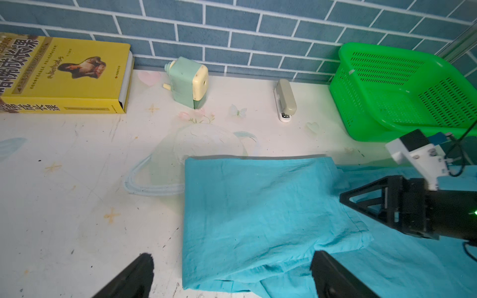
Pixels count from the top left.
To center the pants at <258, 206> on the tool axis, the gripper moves 4.3 centimeters right and 12.0 centimeters down.
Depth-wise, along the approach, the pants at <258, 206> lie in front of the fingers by 16.4 centimeters.
